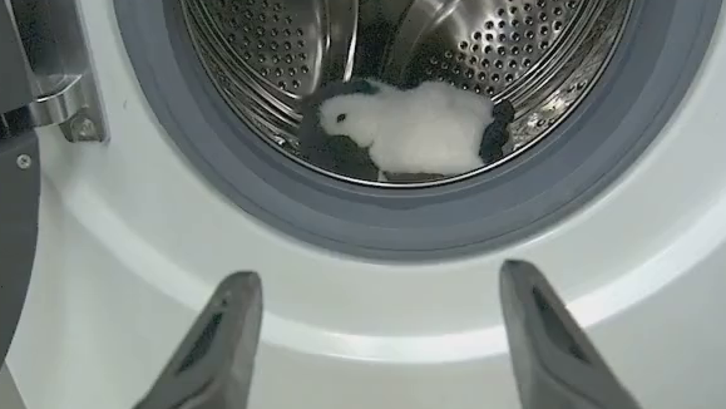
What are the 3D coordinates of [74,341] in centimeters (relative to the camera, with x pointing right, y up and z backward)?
(-21.5, -10.2, -44.9)

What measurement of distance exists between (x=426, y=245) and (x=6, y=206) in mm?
257

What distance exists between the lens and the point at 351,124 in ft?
1.503

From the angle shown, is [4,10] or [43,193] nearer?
[4,10]

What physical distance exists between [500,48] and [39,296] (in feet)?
1.201

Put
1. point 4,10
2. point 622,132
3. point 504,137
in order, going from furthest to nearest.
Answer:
point 504,137
point 622,132
point 4,10

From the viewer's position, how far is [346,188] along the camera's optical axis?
18.75 inches

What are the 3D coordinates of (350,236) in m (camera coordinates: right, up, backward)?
(-0.010, -0.023, -0.425)

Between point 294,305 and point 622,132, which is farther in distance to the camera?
point 294,305

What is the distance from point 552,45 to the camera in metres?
0.416

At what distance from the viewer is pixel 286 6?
41.8 cm

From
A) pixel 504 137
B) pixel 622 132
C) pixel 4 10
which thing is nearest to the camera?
pixel 4 10

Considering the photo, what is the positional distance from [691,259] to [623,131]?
0.341 feet

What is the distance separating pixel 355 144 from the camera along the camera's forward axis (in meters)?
0.463

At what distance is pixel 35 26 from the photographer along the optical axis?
0.350 meters

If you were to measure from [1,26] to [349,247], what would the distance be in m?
0.239

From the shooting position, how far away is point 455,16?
42.3cm

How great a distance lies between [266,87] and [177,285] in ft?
0.506

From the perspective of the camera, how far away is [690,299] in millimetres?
417

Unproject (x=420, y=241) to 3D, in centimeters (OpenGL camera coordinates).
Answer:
(3.9, -2.7, -42.7)

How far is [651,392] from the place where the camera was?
46.2 cm

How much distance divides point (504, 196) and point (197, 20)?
0.234 metres

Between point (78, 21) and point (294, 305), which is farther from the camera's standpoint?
point (294, 305)
